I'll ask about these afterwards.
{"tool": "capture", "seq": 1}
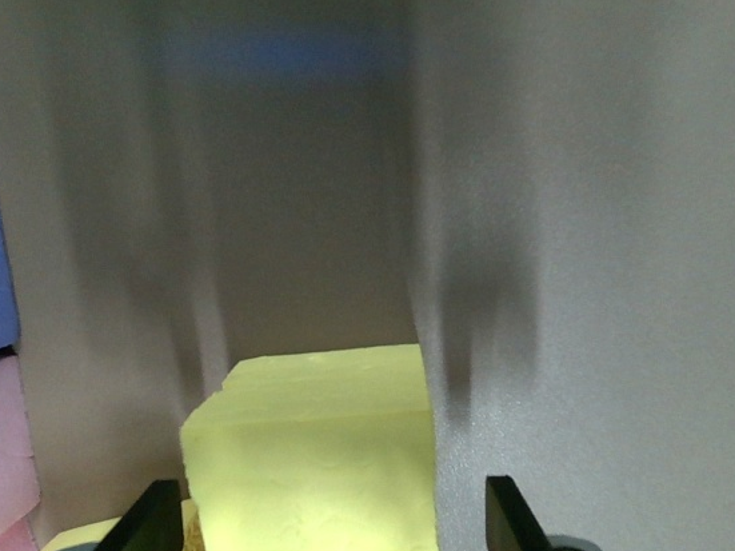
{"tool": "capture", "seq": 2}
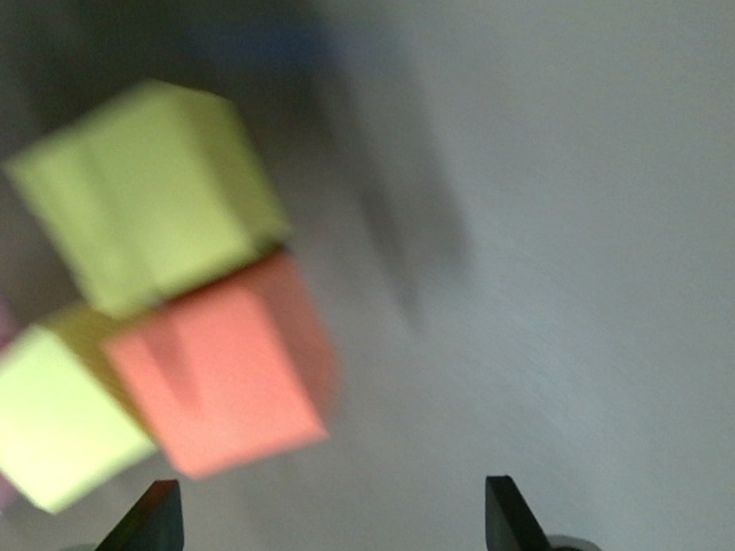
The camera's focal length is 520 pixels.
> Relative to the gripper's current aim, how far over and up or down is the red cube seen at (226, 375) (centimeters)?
Left 3.7 centimetres and up 3.2 centimetres
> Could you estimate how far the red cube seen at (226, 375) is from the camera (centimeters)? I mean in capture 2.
Roughly 17.3 centimetres
